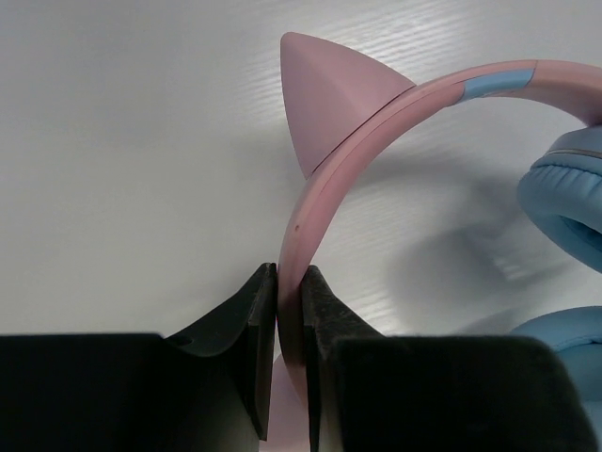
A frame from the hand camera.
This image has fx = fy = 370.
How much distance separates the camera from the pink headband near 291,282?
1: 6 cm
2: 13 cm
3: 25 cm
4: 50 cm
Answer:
2
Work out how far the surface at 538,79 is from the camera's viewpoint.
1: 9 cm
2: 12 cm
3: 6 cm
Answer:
2
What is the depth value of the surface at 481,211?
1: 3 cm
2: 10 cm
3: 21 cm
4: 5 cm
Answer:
3
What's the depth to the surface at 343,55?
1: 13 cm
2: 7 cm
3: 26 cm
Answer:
1
